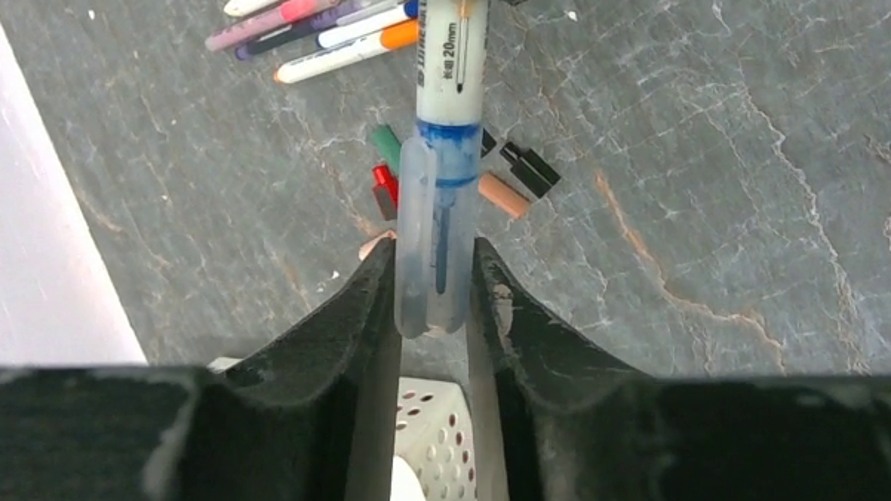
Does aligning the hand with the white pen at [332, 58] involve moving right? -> No
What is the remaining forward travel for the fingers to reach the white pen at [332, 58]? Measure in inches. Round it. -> 8
